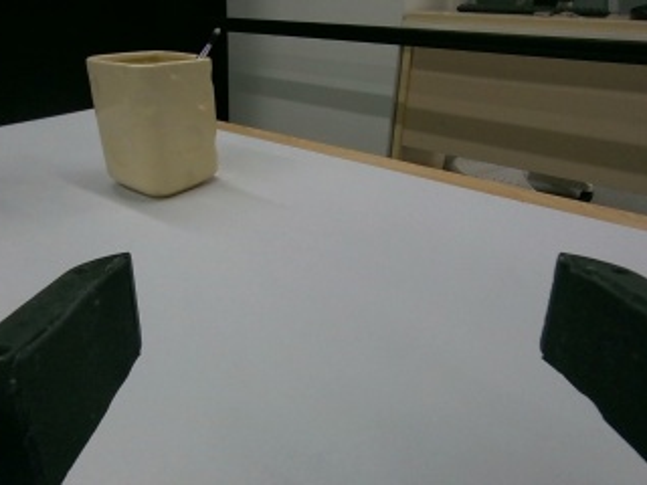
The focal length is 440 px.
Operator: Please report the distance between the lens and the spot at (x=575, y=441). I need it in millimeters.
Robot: approximately 185 millimeters
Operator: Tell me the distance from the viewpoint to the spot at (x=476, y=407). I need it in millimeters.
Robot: approximately 197 millimeters
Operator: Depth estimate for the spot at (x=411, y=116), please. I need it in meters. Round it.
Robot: approximately 1.53 meters
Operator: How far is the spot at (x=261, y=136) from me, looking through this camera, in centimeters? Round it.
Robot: approximately 59 centimeters
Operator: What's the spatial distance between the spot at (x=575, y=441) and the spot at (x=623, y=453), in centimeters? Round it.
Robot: approximately 2 centimeters
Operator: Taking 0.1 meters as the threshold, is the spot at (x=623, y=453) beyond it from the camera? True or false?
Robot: true
